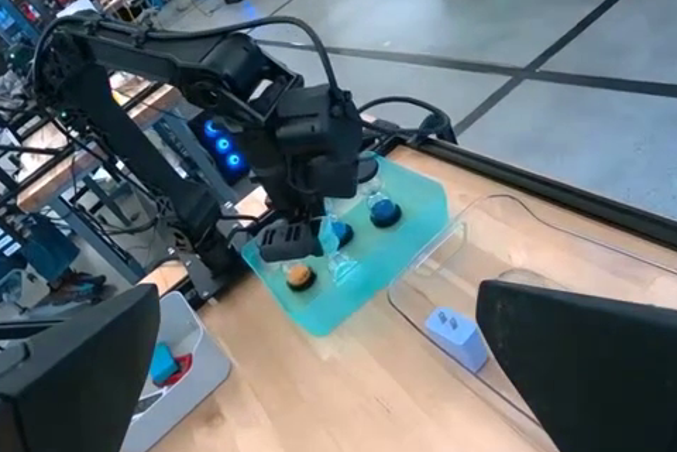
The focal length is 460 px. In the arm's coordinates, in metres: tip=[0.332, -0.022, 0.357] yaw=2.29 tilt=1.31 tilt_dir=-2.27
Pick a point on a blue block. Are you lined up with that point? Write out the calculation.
Blue block: pixel (454, 332)
Where the gripper would land if it went straight down: below the picture
Error right in the picture ≈ 0.001 m
Error up in the picture ≈ 0.203 m
Picture right, in the arm's axes = (cos(yaw), sin(yaw)) = (cos(2.29), sin(2.29)) = (-0.659, 0.752)
Picture up, in the arm's axes = (-sin(yaw), cos(yaw)) = (-0.752, -0.659)
Move = error right * picture right + error up * picture up = 0.001 * (-0.659, 0.752) + 0.203 * (-0.752, -0.659) = (-0.153, -0.133) m
Target = tip + move = (0.332, -0.022) + (-0.153, -0.133) = (0.179, -0.155) m
Distance to move = sqrt((-0.153)^2 + (-0.133)^2) = 0.203 m
Lined up (within 0.02 m)? 0.203 >= 0.02, so no
